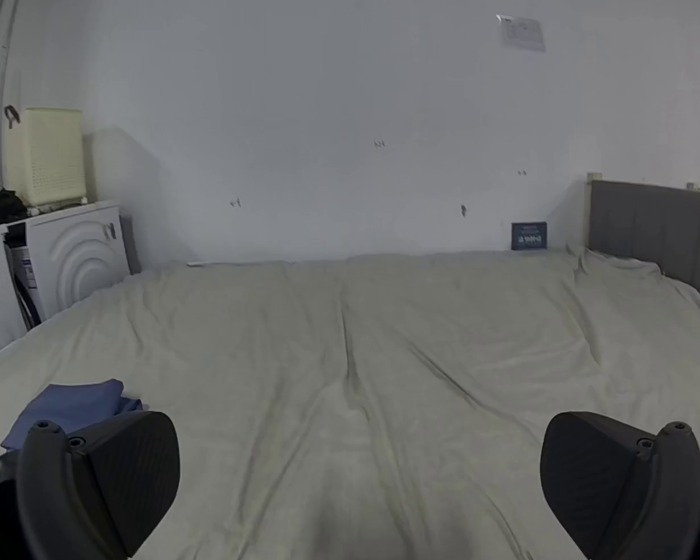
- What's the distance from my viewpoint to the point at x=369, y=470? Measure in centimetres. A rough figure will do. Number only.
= 35
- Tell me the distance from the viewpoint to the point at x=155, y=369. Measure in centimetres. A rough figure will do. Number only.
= 55
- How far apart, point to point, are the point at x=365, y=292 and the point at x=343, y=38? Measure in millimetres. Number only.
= 1036
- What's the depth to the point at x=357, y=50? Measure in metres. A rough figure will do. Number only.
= 1.10
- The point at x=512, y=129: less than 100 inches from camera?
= Yes.
